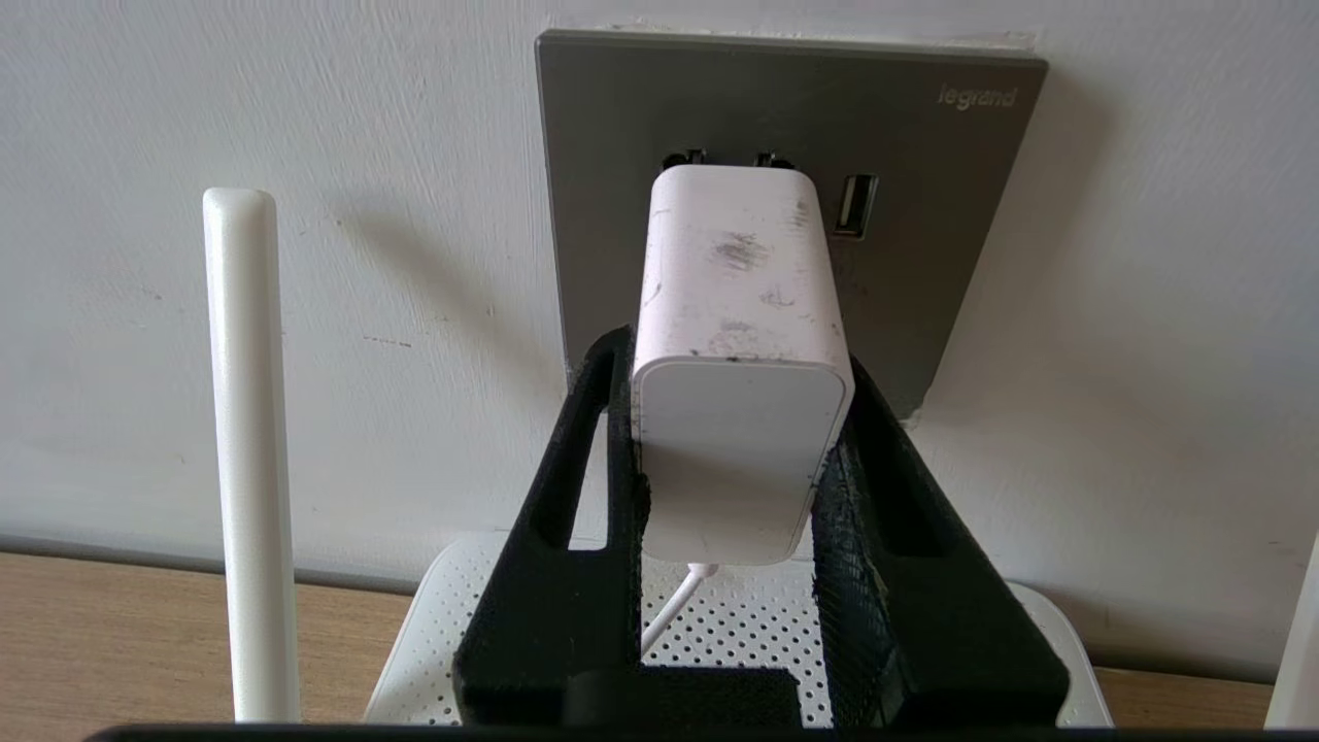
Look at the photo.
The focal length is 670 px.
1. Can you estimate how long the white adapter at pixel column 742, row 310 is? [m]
0.069m
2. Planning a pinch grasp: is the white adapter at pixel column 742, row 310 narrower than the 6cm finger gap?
yes
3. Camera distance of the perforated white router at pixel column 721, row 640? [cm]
19.6cm
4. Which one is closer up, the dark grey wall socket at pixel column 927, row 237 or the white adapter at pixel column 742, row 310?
the white adapter
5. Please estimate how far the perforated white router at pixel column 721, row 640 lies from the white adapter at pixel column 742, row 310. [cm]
13.5cm
